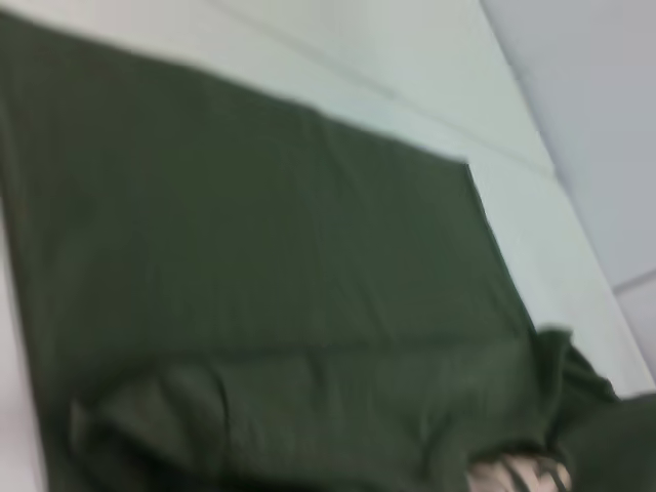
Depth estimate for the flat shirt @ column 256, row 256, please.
14.5 inches
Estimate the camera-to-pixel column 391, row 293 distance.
18.2 inches
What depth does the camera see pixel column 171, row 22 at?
16.1 inches
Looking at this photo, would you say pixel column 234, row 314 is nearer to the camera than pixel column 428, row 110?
yes
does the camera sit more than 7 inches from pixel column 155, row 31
yes
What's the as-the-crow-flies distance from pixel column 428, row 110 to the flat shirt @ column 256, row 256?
15.5 inches
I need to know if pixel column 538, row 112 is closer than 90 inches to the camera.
yes
